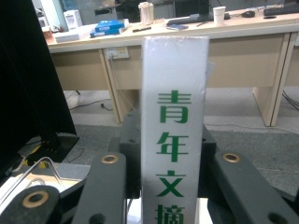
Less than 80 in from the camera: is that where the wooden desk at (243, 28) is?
yes
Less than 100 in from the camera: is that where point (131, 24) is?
yes
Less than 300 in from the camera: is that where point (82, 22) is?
yes
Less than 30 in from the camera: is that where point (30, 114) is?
no
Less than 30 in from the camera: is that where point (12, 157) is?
no
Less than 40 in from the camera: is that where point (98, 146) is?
no
